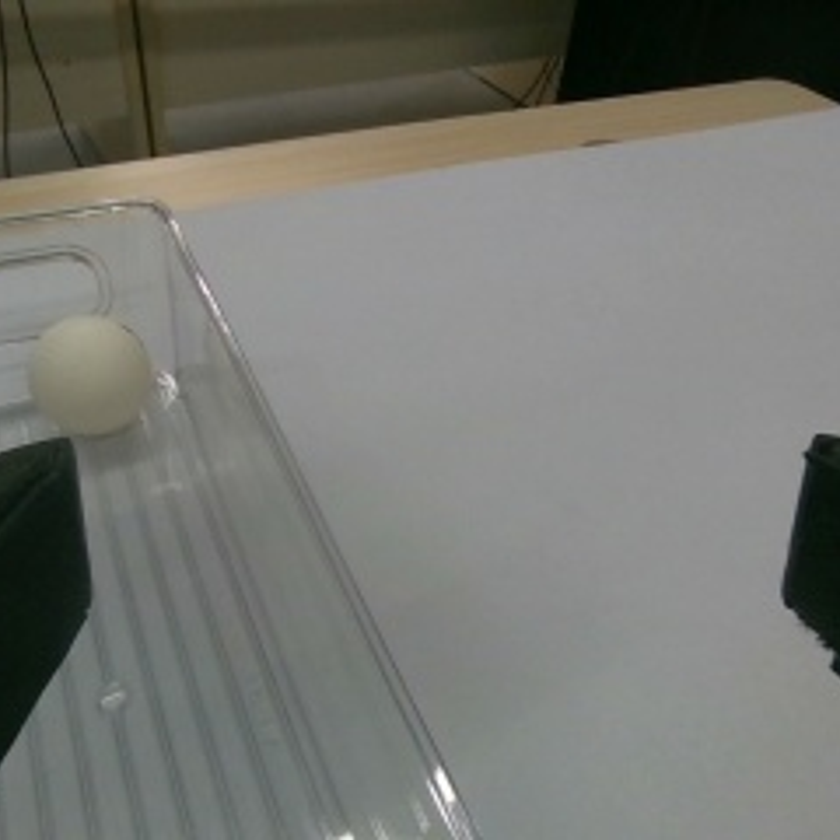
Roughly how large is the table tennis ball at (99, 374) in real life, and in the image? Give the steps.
Actual size ≈ 3.7 cm
Opposite edges: (29, 374), (148, 374)
Size in the image = 148 - 29 = 119 px
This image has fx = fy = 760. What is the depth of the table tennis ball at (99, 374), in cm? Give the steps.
Depth = focal length * actual size / size in the image = 760 * 3.7 / 119 = 23.6 cm
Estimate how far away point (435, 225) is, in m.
0.380
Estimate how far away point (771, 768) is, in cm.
19.7
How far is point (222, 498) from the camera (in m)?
0.247
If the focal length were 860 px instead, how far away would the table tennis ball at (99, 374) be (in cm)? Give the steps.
Depth = focal length * actual size / size in the image = 860 * 3.7 / 119 = 26.7 cm
